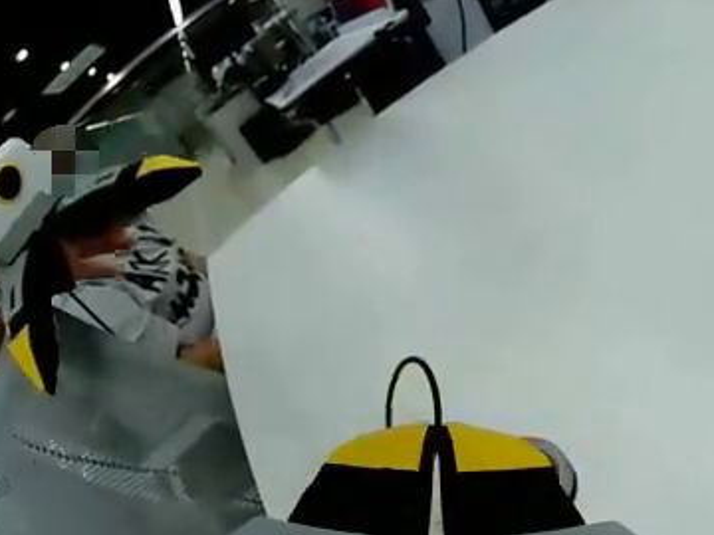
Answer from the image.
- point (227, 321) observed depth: 42 cm.
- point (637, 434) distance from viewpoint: 14 cm.
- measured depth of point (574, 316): 20 cm.
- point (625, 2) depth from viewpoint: 45 cm.
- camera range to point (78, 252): 28 cm.
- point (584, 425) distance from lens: 16 cm.
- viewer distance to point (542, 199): 28 cm.
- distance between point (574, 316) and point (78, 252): 35 cm.
